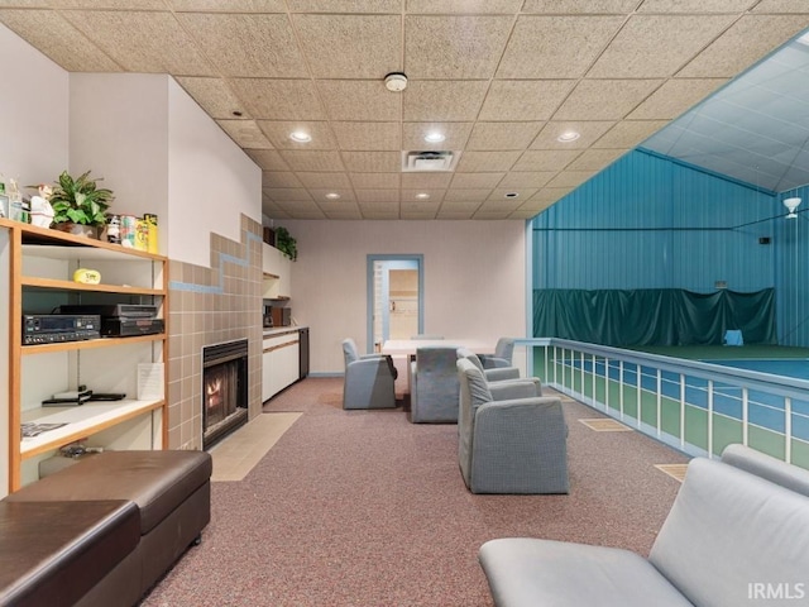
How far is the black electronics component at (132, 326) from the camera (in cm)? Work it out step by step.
Edges: (100, 327), (165, 328)
True size ~ 38.2 cm
Size in the image = sqrt((165 - 100)**2 + (328 - 327)**2) = 65 px
Focal length ~ 400 px
Depth = focal length * true size / size in the image = 400 * 38.2 / 65 = 235.1 cm
